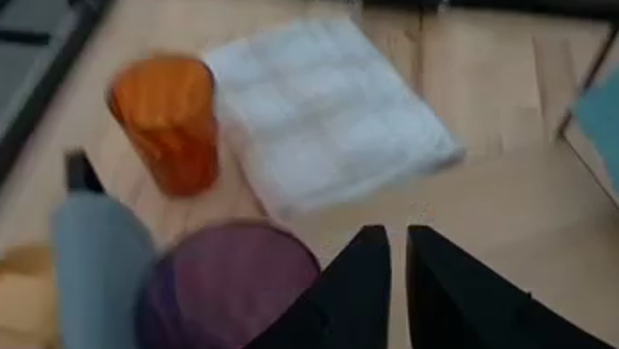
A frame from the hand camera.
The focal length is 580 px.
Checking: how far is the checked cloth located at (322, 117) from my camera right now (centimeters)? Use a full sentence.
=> The checked cloth located at (322, 117) sits 59.2 centimeters from the camera.
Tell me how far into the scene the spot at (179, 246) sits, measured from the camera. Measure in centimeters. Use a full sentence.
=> The z-distance from the camera to the spot at (179, 246) is 30.0 centimeters.
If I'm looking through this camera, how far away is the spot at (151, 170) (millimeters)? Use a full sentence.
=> From where the picture was taken, the spot at (151, 170) is about 537 millimeters away.
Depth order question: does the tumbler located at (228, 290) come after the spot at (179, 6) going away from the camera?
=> No
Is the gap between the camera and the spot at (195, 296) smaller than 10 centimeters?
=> No
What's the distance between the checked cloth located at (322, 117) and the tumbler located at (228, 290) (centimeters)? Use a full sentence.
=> The distance separating the checked cloth located at (322, 117) and the tumbler located at (228, 290) is roughly 33.4 centimeters.
